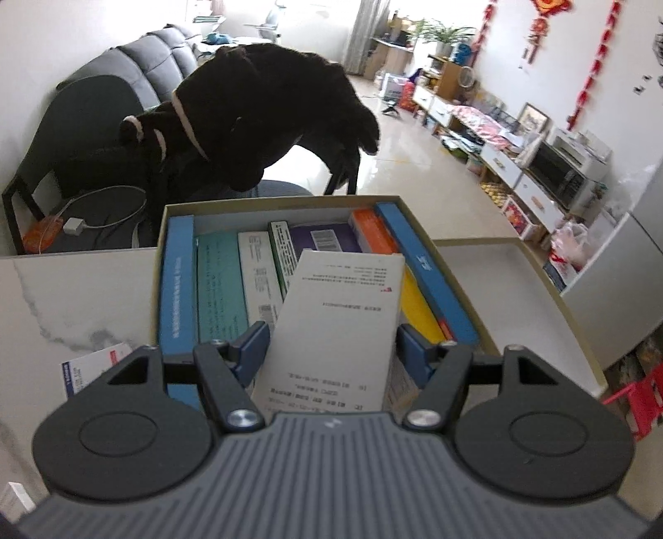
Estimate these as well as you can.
Of the two, the big box at pixel (x=286, y=202) and the white box at pixel (x=340, y=319), the farther is the big box.
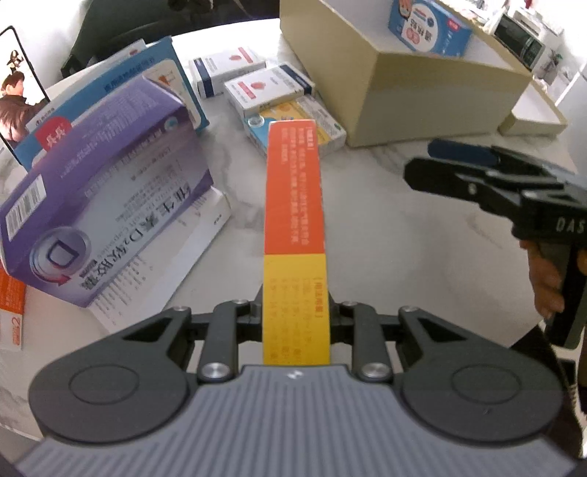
Of the two, pixel (x=230, y=139) and the tilted purple box at pixel (x=109, y=205), the farther is pixel (x=230, y=139).
